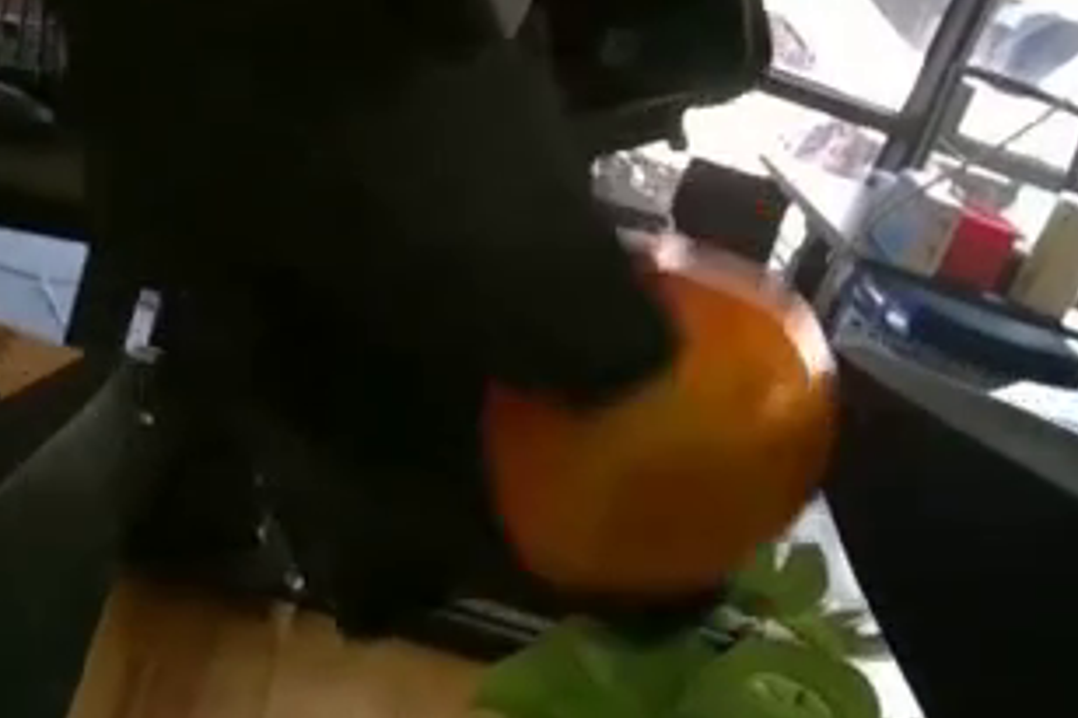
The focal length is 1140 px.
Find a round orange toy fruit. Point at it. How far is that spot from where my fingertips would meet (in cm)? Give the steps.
Where the fingertips would meet: at (496, 386), depth ≈ 10.9 cm
Round orange toy fruit: at (649, 485), depth ≈ 9.5 cm
Ahead = object depth − fingertip depth = 9.5 − 10.9 = -1.4 cm
Right of the fingertips ≈ 1.1 cm
Down from the fingertips ≈ 0.6 cm
Straight-line distance = √(ahead² + right² + down²) = √((-1.4)² + 1.1² + 0.6²) = 1.9 cm
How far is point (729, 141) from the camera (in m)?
3.520
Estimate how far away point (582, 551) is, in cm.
9.8
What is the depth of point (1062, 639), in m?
0.073
